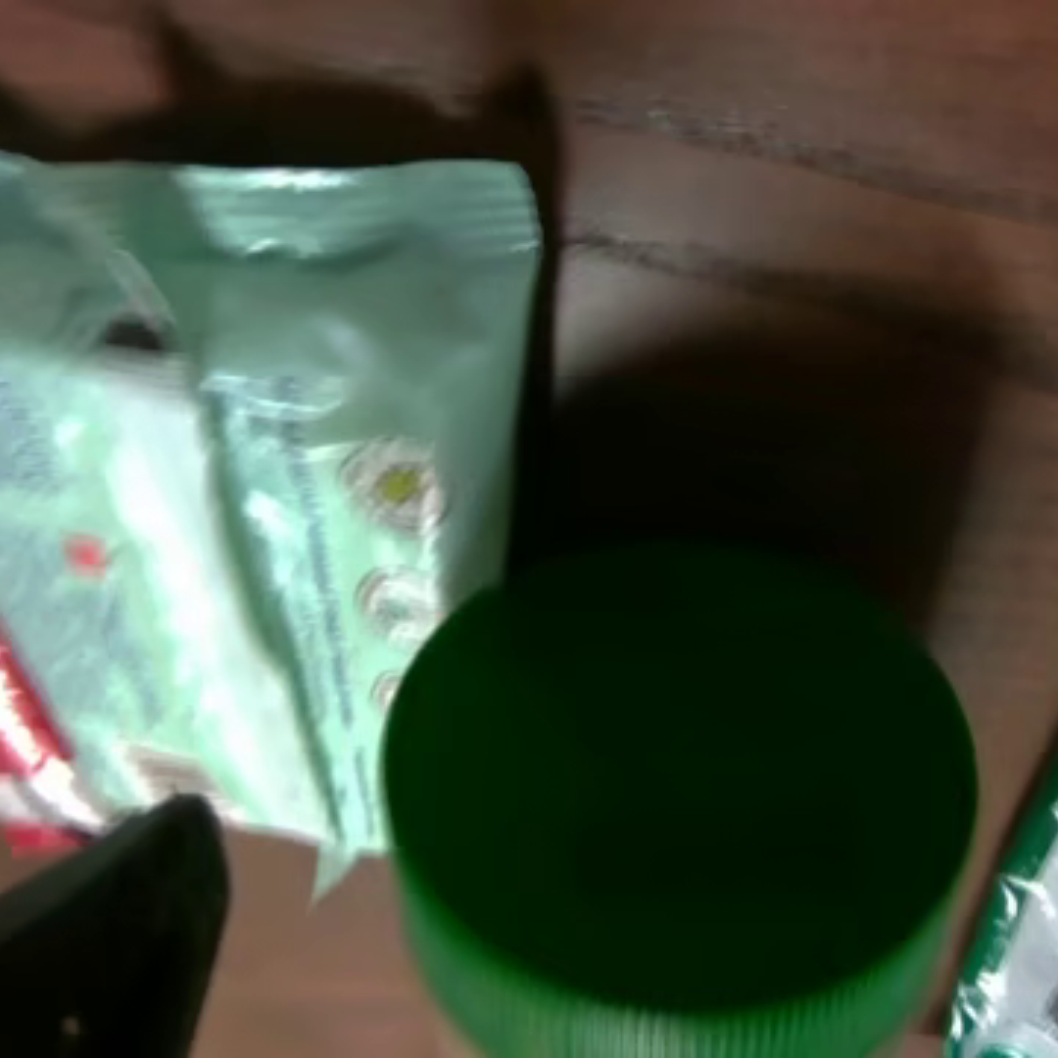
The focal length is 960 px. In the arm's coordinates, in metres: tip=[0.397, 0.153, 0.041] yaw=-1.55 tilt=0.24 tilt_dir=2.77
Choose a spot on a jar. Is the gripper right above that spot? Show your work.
Jar: at (680, 759)
Going straight down, the gripper lands at: (659, 874)
Error right in the picture ≈ 0.001 m
Error up in the picture ≈ 0.004 m
Picture right, in the arm's axes = (cos(yaw), sin(yaw)) = (cos(-1.55), sin(-1.55)) = (0.021, -1.000)
Picture up, in the arm's axes = (-sin(yaw), cos(yaw)) = (1.000, 0.021)
Move = error right × picture right + error up × picture up = 0.001 × (0.021, -1.000) + 0.004 × (1.000, 0.021) = (0.004, -0.001) m
New position = tip + move = (0.397, 0.153) + (0.004, -0.001) = (0.401, 0.152) m
Distance to move = √(0.004² + (-0.001)²) = 0.004 m
Lined up (within 0.02 m)? 0.004 < 0.02, so yes
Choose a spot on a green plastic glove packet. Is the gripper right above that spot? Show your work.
Green plastic glove packet: at (183, 357)
Going straight down, the gripper lands at: (659, 874)
Error right in the picture ≈ -0.052 m
Error up in the picture ≈ 0.039 m
Picture right, in the arm's axes = (cos(yaw), sin(yaw)) = (cos(-1.55), sin(-1.55)) = (0.021, -1.000)
Picture up, in the arm's axes = (-sin(yaw), cos(yaw)) = (1.000, 0.021)
Move = error right × picture right + error up × picture up = -0.052 × (0.021, -1.000) + 0.039 × (1.000, 0.021) = (0.038, 0.053) m
New position = tip + move = (0.397, 0.153) + (0.038, 0.053) = (0.435, 0.206) m
Distance to move = √(0.038² + 0.053²) = 0.065 m
Lined up (within 0.02 m)? 0.065 ≥ 0.02, so no
